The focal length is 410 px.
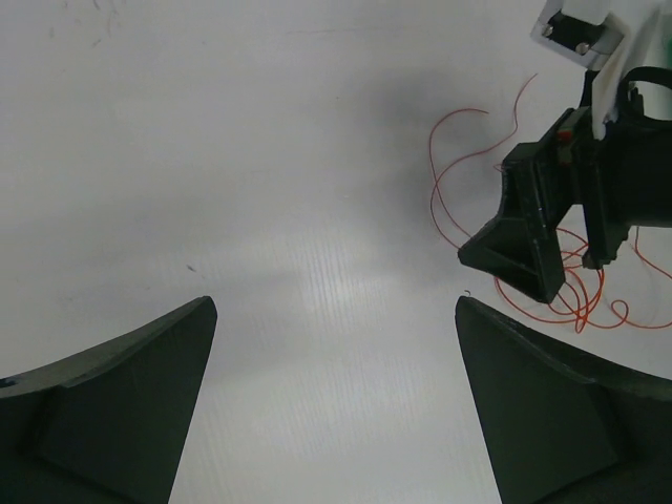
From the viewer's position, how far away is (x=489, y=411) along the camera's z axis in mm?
118

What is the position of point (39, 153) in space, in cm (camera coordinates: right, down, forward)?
(-21.0, -7.3, 28.6)

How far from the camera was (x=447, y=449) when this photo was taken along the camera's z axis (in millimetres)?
361

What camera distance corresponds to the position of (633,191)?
213 millimetres

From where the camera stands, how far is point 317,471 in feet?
1.085

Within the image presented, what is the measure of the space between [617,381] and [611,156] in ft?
0.615

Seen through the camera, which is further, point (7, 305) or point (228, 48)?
point (228, 48)

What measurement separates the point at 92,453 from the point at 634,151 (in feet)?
0.832

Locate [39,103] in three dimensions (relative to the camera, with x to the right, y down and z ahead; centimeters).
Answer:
(-21.1, -10.9, 28.7)

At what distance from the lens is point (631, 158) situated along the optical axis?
0.209 m

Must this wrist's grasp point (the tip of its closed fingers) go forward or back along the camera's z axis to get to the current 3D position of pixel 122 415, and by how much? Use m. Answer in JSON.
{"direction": "back", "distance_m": 0.062}

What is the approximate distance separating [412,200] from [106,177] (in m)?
0.241

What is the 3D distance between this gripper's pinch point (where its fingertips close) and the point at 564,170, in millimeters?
164

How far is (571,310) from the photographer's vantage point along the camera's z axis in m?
0.396

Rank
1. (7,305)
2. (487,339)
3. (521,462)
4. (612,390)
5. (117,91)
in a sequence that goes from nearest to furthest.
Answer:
(612,390) < (521,462) < (487,339) < (7,305) < (117,91)

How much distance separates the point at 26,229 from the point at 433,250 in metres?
0.310

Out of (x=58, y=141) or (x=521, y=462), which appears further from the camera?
(x=58, y=141)

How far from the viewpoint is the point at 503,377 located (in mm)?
108

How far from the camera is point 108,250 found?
0.969ft

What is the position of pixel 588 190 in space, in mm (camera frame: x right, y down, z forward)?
(137, -37, 224)

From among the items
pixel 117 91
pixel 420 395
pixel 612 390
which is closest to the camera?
pixel 612 390

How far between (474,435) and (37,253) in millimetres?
379

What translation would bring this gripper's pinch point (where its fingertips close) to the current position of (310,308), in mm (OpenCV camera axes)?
(-21, 23, 183)

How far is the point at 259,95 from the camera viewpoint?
327 mm

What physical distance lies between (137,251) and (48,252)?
57 mm

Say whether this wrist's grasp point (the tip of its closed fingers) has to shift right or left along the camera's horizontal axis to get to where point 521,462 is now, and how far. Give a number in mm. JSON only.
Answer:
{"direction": "right", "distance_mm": 45}

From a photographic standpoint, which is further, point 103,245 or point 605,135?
point 103,245
